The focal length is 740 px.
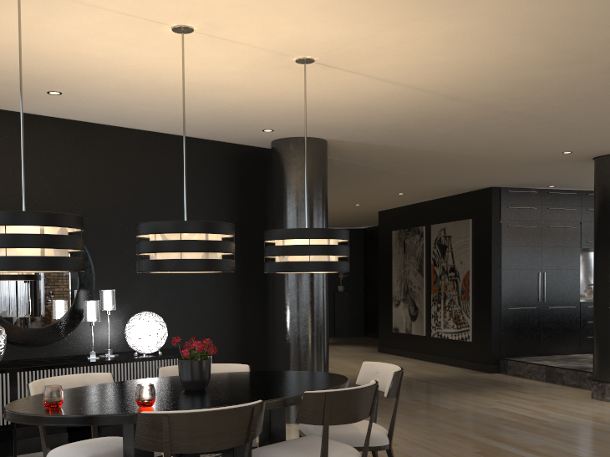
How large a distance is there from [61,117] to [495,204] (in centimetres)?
683

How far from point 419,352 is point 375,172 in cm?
451

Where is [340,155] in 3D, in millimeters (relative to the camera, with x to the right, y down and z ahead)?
(383, -780, 8196)

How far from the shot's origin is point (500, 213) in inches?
433

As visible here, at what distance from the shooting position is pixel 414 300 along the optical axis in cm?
1296

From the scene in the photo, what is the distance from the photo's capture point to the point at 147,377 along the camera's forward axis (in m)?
5.83

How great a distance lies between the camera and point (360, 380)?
5057 mm

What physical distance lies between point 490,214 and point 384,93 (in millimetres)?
5858

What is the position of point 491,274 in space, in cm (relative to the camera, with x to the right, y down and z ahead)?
(273, 68, 1088)

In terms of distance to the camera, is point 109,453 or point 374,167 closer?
point 109,453

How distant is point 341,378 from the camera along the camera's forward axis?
174 inches

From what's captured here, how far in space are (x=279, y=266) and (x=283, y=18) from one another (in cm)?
138

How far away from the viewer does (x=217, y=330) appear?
708 centimetres

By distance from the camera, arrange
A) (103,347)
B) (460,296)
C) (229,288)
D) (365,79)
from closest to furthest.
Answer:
(365,79) → (103,347) → (229,288) → (460,296)

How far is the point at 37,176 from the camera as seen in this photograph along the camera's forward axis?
19.6 feet

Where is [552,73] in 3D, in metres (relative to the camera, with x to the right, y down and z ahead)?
(1.65, -1.02, 5.14)

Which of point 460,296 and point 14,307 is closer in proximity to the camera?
point 14,307

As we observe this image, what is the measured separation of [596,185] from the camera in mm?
8538

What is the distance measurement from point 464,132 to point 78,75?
11.9 feet

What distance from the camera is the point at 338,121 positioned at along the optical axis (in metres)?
6.49

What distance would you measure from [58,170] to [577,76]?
4015 mm

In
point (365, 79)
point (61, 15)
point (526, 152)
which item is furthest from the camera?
point (526, 152)

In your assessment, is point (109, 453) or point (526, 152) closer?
point (109, 453)
